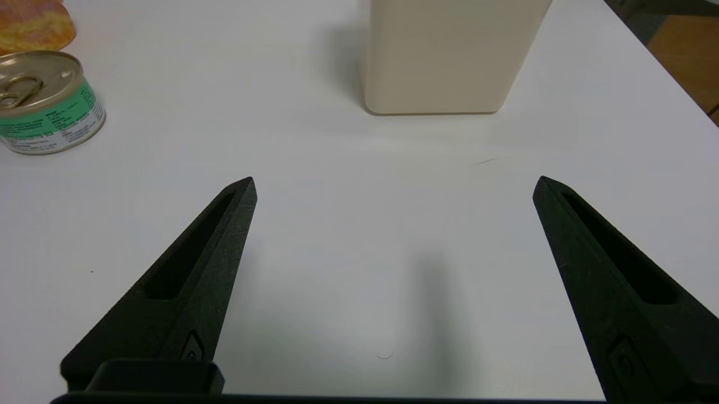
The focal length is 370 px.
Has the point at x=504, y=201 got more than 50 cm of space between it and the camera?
No.
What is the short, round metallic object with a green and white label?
It is a small tin can with a pull-tab lid.
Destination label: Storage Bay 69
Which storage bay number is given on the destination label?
Storage Bay 69
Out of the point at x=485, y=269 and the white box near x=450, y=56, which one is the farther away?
The white box near x=450, y=56 sits farther back.
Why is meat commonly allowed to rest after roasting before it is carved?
Resting helps the meat retain its juices when it is carved.
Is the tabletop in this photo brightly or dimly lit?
Brightly
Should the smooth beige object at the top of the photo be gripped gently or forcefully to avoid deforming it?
Gently
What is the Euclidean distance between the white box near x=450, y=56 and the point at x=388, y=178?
Close to 9.0 cm.
